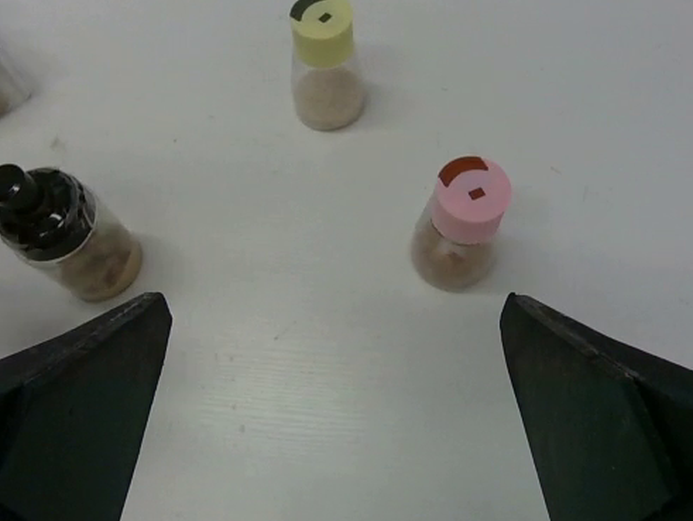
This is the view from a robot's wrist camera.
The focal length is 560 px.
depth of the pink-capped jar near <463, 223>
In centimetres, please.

33.5 centimetres.

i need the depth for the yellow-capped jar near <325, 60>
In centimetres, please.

40.3 centimetres.

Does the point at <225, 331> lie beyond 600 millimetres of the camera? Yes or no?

No.

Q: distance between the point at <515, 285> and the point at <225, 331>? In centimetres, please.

22.2 centimetres.

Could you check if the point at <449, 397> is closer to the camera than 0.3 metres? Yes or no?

No.

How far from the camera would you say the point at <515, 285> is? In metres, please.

0.427 metres.

